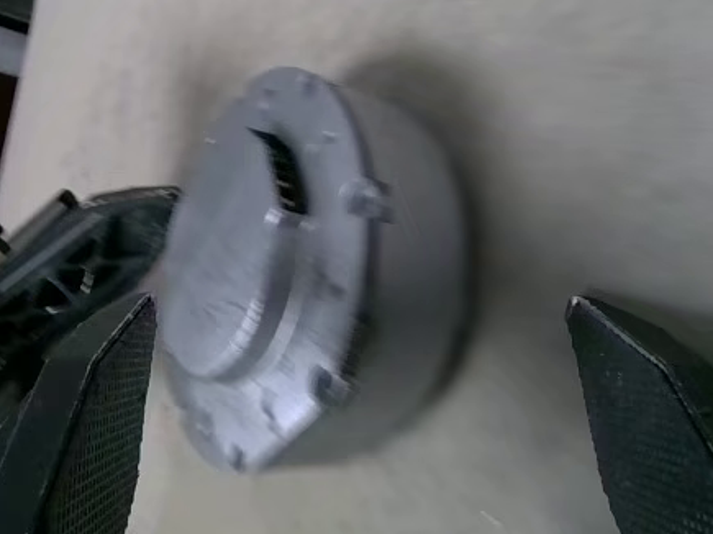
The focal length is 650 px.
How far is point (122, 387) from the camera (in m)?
0.084
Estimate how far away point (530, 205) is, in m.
0.110
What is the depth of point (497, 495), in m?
0.107
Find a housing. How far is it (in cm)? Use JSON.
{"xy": [312, 274], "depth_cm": 10.8}
